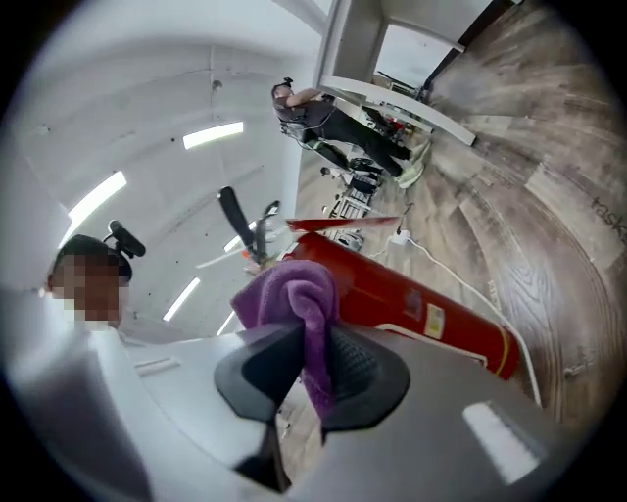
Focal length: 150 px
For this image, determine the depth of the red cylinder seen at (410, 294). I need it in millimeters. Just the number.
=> 137
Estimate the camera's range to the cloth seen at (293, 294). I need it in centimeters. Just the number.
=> 10.1
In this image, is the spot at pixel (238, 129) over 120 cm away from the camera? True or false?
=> True.
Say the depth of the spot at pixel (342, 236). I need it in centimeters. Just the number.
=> 263.8
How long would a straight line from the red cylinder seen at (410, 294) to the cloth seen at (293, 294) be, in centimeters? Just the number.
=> 12.2
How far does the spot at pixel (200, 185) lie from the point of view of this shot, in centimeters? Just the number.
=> 253.8
